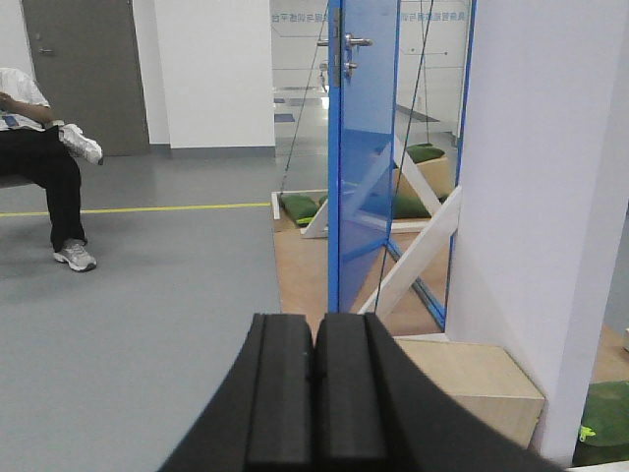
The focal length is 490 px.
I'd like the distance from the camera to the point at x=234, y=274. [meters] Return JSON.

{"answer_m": 2.357}

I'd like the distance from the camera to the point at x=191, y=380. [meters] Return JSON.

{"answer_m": 1.625}

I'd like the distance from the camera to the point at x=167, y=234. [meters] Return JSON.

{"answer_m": 2.863}

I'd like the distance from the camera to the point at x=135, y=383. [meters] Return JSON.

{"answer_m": 1.612}

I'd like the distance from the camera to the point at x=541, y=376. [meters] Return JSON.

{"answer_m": 1.141}

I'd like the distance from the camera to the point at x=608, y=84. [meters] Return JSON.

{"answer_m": 0.875}

